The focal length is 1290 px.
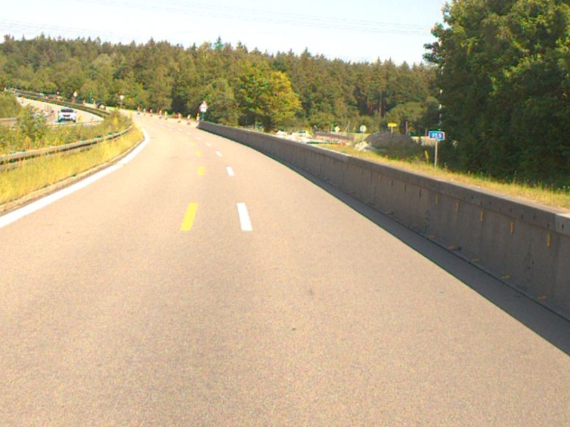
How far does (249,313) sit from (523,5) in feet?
133

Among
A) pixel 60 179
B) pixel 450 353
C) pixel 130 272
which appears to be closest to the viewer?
pixel 450 353

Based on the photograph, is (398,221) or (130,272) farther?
(398,221)

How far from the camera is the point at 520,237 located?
12.6m

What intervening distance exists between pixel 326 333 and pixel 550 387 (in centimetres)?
220

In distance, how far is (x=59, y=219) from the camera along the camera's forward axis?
1967 cm

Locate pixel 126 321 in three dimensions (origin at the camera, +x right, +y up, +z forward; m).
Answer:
(-1.20, -0.78, 9.78)

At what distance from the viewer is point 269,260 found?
1426 cm

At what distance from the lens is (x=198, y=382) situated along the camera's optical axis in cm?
772

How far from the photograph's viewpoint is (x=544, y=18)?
46295 mm

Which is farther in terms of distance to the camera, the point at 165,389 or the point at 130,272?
the point at 130,272

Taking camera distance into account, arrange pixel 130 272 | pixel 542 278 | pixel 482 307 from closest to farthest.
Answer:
pixel 482 307 → pixel 542 278 → pixel 130 272

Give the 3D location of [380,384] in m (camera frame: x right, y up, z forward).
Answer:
(0.55, -0.94, 7.55)

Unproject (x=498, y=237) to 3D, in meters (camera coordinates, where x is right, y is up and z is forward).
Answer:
(2.24, -0.23, 13.57)

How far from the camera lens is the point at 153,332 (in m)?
9.33

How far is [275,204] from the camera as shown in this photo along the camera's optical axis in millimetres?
23500

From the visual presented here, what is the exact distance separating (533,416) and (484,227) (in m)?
7.74

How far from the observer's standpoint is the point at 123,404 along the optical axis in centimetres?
699

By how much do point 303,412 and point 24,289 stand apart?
544 centimetres

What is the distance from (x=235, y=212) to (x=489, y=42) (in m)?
36.2

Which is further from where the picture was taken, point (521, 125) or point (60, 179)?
point (521, 125)

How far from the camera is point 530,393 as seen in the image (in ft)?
24.7

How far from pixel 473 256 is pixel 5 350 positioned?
711cm
